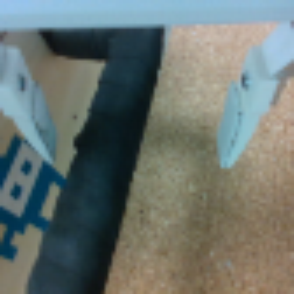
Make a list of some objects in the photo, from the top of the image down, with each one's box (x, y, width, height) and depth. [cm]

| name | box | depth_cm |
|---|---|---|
| black foam tube | [28, 28, 136, 266] | 15.1 |
| black foam tube | [42, 28, 77, 32] | 22.3 |
| wooden board | [0, 32, 105, 262] | 26.9 |

